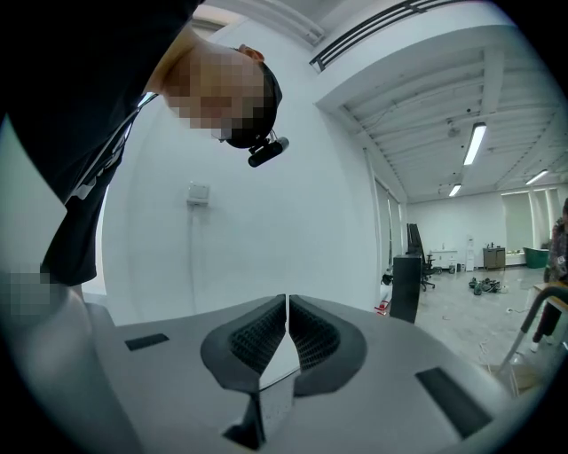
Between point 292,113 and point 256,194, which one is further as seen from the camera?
point 292,113

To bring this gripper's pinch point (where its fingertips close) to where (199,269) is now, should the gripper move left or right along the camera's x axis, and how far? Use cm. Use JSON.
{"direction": "left", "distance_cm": 33.6}

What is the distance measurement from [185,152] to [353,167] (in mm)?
1510

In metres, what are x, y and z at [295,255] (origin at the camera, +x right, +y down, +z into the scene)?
(0.047, 0.150, 0.733)

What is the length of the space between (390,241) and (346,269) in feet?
9.030

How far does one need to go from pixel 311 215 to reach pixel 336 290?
0.631 metres

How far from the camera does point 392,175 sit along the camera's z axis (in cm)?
258.5

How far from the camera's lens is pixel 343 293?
1.026 metres

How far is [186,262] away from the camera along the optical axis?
42.8 cm

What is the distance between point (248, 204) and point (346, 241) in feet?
2.851

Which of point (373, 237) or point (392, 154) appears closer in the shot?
point (373, 237)

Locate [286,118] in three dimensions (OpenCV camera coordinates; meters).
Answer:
(-0.010, -0.771, 0.770)

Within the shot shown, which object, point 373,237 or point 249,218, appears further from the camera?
point 373,237

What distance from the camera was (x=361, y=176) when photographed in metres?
1.440

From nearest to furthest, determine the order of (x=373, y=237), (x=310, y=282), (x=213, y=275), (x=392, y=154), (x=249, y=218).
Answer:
1. (x=213, y=275)
2. (x=249, y=218)
3. (x=310, y=282)
4. (x=373, y=237)
5. (x=392, y=154)

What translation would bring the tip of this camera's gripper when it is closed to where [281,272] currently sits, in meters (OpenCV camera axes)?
(-0.023, 0.174, 0.565)

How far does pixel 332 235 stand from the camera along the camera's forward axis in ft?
3.132

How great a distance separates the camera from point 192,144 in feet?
1.473

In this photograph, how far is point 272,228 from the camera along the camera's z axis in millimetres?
655

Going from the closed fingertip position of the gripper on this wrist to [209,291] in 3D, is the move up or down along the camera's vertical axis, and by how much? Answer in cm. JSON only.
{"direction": "down", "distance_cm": 19.8}

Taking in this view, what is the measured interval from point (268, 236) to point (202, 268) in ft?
1.055

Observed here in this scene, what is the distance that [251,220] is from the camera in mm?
596

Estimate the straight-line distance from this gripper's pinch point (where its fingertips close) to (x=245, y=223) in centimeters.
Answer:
51.0

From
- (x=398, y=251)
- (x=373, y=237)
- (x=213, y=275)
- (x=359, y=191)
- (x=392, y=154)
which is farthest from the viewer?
(x=398, y=251)

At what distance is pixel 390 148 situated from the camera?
1783 millimetres

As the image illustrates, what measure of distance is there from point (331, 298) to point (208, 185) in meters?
1.049

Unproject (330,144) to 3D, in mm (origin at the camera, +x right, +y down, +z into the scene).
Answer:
(392, -769, 1069)
